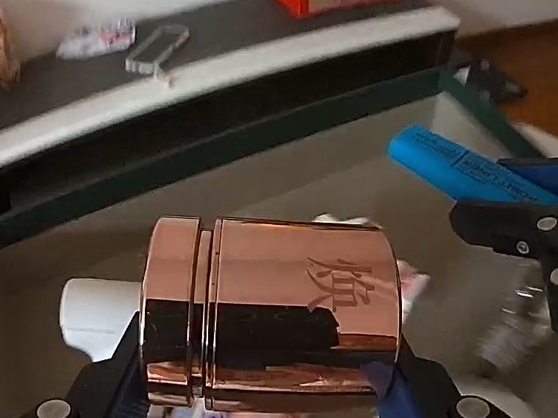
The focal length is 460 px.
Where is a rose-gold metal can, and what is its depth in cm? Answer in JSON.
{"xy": [258, 316], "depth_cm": 9.1}
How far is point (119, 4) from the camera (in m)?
1.02
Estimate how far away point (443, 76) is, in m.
0.24
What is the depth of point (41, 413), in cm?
7.3
